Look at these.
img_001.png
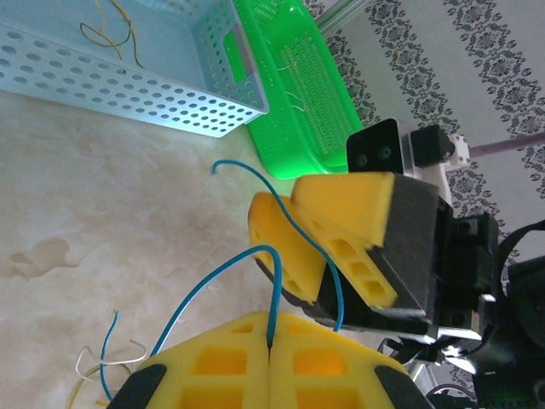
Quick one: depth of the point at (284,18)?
652 millimetres

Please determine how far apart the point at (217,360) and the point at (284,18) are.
707 millimetres

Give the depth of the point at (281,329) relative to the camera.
80 millimetres

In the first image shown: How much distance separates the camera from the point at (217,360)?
72 millimetres

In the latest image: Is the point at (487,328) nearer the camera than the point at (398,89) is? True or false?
true

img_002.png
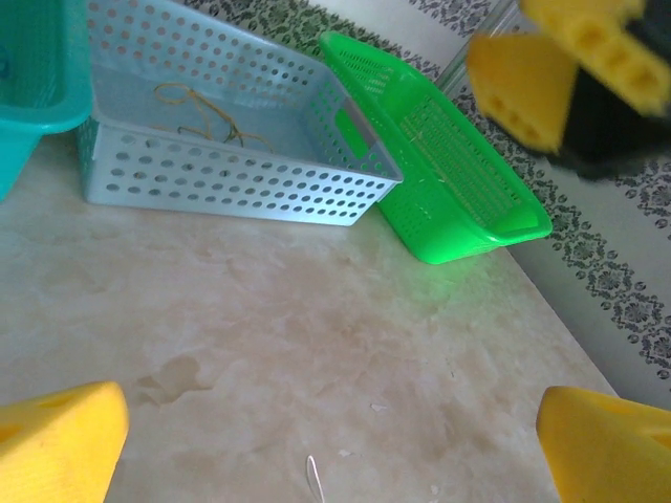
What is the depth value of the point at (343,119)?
489 millimetres

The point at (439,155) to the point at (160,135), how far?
518 millimetres

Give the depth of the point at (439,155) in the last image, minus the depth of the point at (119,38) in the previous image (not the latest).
298 millimetres

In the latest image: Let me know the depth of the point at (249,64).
468 millimetres

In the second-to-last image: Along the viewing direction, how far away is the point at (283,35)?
677 millimetres

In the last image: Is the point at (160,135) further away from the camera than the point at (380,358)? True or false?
false

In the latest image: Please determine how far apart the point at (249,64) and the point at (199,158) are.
227 millimetres

